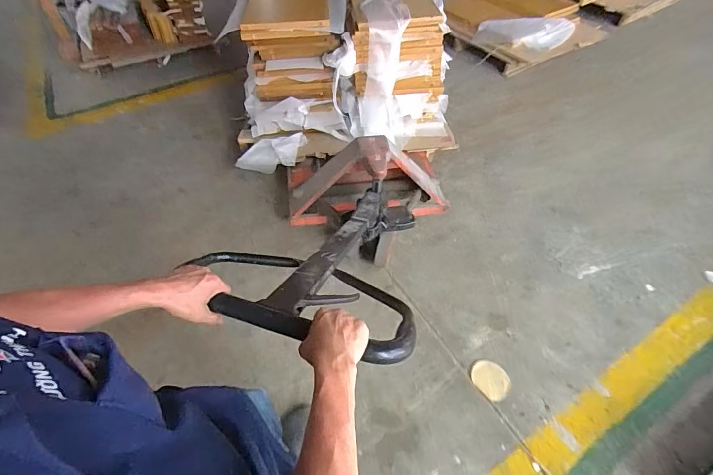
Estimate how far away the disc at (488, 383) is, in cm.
124.7
